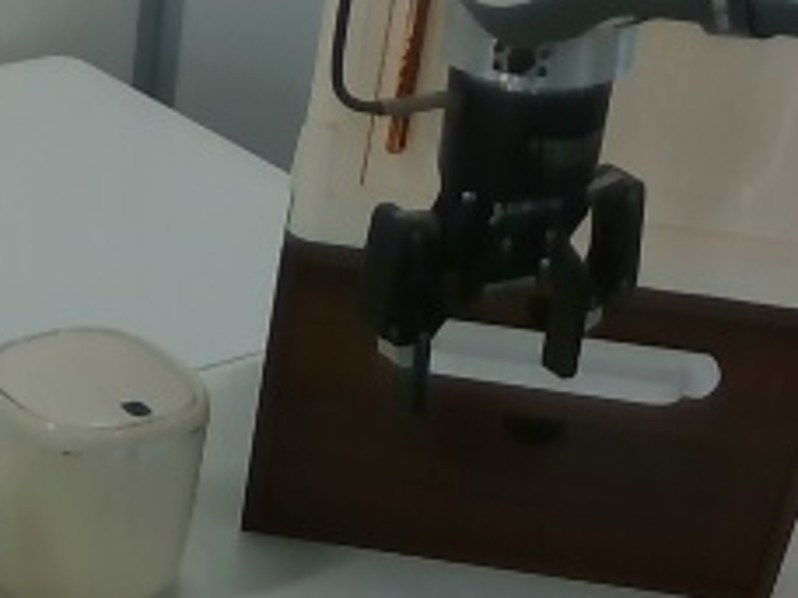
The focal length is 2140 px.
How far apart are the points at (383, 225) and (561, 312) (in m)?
0.128
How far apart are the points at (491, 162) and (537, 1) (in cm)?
17.5
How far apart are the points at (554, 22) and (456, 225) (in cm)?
19.5
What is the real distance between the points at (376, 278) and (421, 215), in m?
0.036
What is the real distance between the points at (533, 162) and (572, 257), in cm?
7.6
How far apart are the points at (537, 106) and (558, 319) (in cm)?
15.1
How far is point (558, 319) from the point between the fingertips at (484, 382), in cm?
5.0
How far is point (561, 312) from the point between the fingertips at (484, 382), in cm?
5.3
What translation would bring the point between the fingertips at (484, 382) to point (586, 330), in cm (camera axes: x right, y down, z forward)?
5.0, -2.6, -0.5
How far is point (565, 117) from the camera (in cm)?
95.4
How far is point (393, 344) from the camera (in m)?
1.032
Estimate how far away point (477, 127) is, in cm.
96.7
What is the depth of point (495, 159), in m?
0.968
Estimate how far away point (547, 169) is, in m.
0.966
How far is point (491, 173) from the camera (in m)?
0.972
